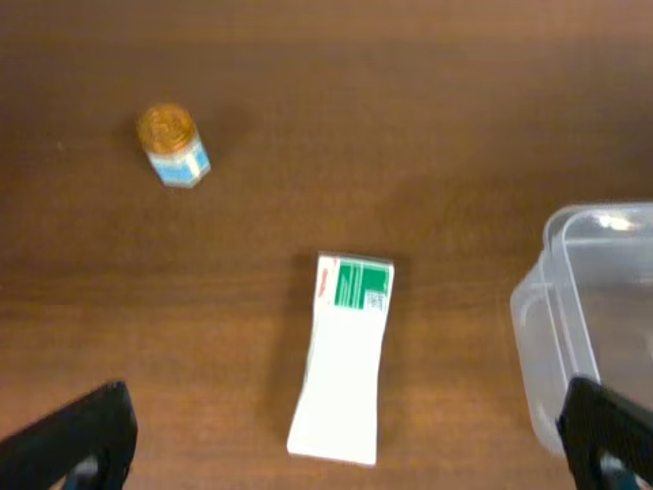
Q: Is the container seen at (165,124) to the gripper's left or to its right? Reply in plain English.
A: Left, judging by the image.
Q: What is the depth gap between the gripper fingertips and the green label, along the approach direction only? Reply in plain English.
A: Still 0.182 metres.
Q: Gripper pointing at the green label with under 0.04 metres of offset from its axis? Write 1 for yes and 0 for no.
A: 0
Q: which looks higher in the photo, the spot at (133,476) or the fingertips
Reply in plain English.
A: In the photo, the fingertips appear higher than the spot at (133,476).
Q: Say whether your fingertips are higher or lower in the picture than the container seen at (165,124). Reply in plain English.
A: In the picture, the fingertips appear lower than the container seen at (165,124).
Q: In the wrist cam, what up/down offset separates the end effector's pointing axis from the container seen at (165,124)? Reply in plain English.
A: Approximately 0.012 metres up.
